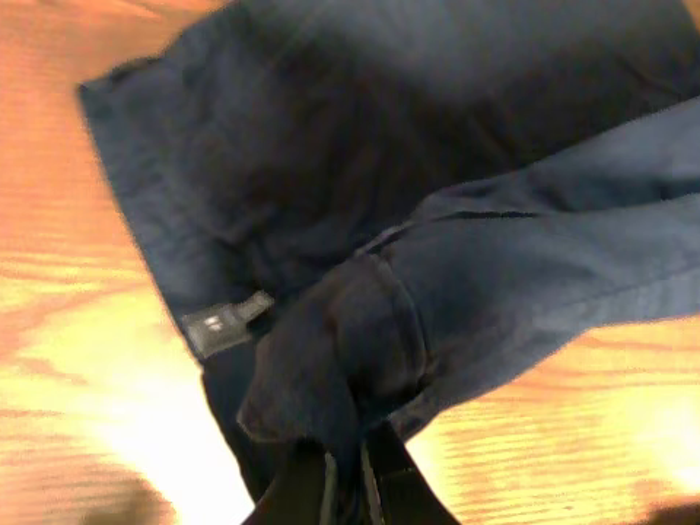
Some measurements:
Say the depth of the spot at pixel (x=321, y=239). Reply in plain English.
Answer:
32.6 centimeters, roughly.
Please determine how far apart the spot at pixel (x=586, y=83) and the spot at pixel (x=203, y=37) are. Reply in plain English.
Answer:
About 30.8 centimeters apart.
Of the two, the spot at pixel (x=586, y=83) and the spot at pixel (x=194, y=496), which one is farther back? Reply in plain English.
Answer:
The spot at pixel (x=586, y=83) is further away.
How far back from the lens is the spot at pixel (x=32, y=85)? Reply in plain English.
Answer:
It's roughly 29.7 centimeters from the lens.
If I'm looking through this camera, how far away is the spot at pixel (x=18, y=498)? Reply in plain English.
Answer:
Looks like 27.6 centimeters.
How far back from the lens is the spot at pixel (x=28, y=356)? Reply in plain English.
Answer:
Somewhere near 28.3 centimeters.
